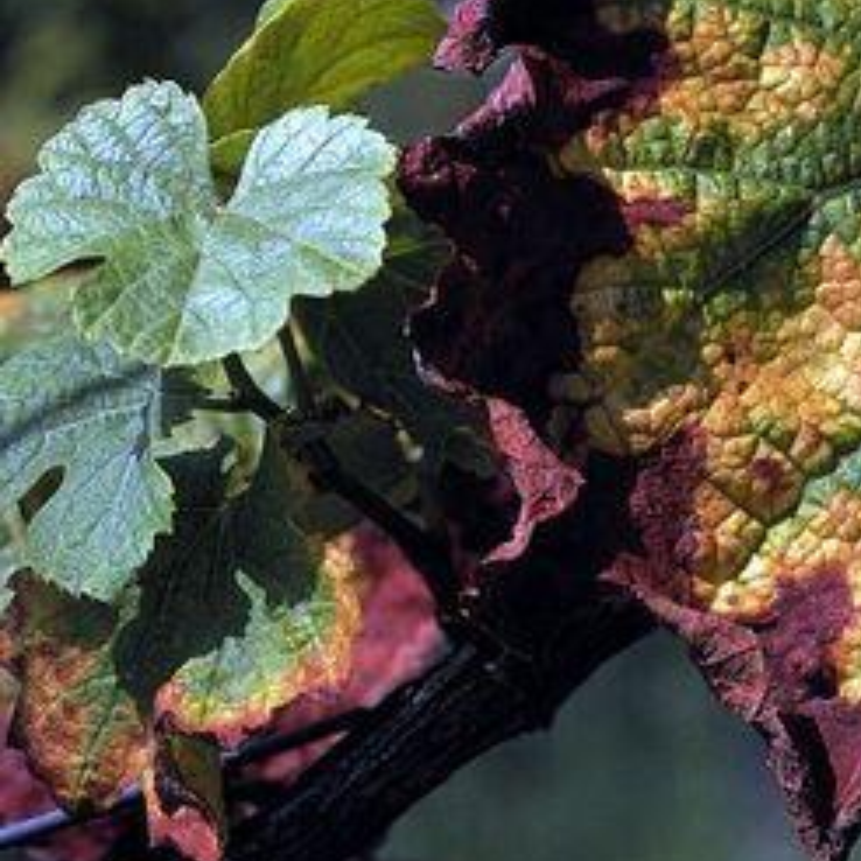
1. How wide do my fingers need to spread to hold the leaf stem at (393, 530)?
0.003 metres
